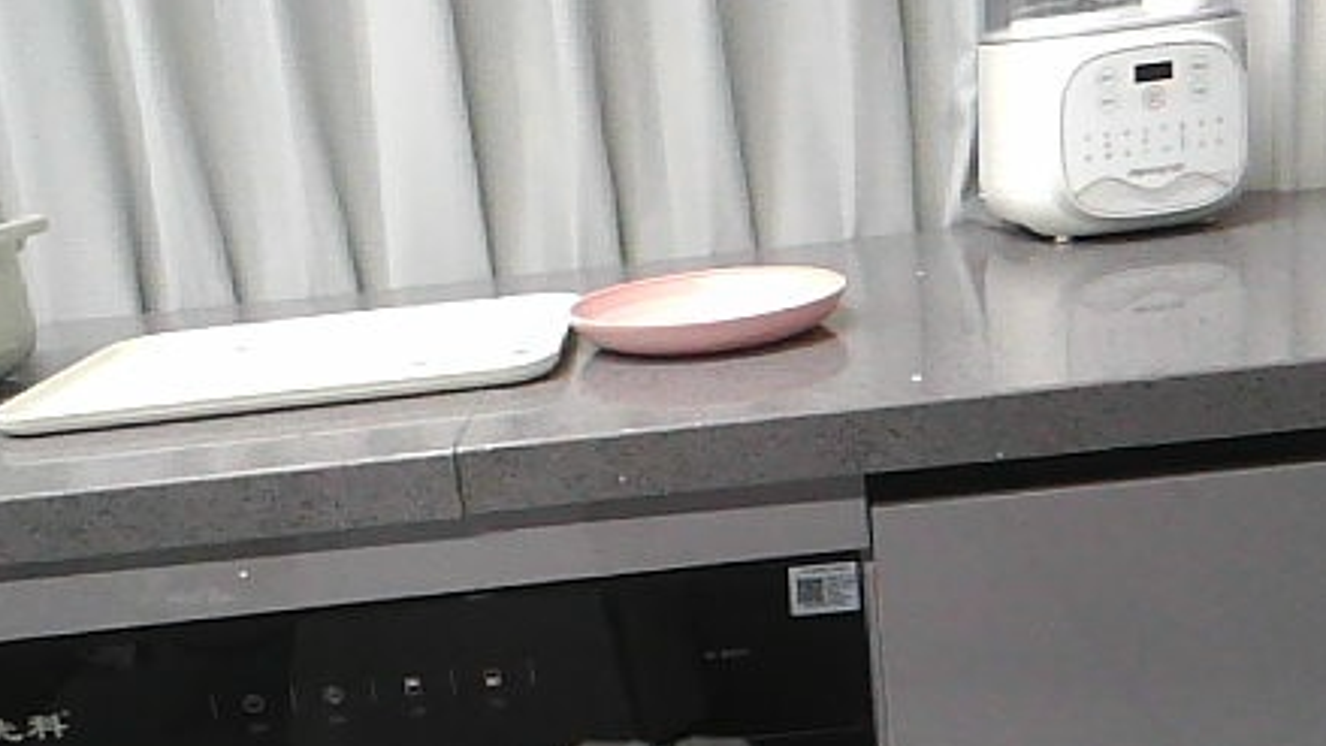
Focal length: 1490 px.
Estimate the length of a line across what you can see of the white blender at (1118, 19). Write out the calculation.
Actual span ≈ 23.3 cm
Edges: (983, 19), (1242, 19)
Span in pixels = 1242 - 983 = 259 px
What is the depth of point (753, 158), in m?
1.433
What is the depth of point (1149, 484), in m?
0.839
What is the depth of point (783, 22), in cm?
139.8
